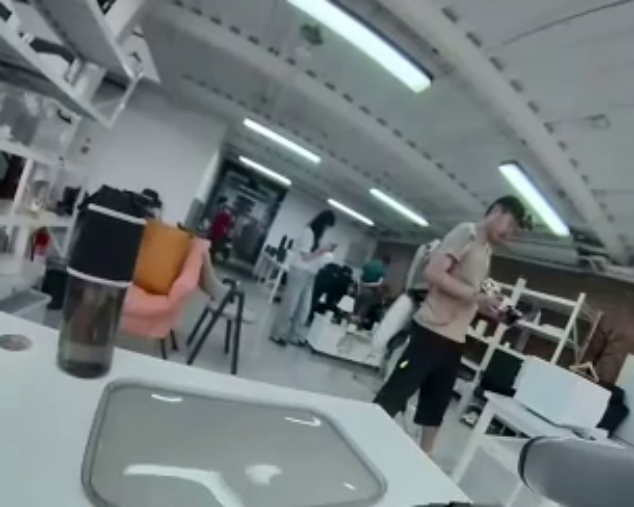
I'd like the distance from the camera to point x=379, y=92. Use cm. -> 342.6
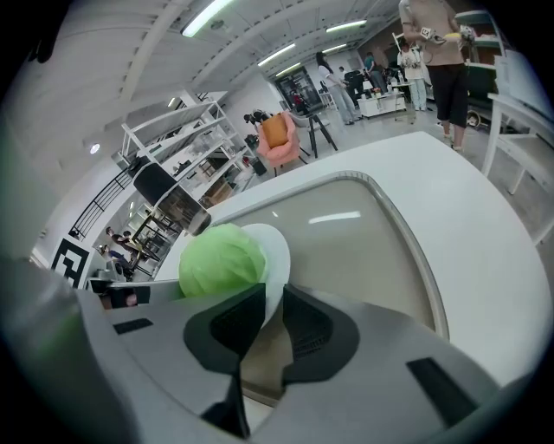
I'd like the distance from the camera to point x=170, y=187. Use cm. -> 26.3
